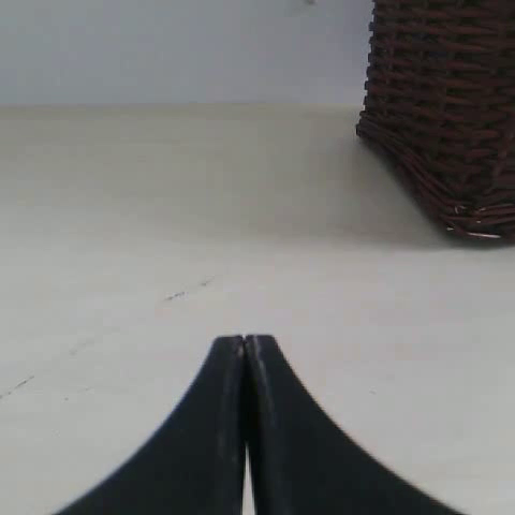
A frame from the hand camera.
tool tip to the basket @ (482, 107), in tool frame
Right by 17.6 centimeters, up by 2.2 centimeters, forward by 29.6 centimeters.

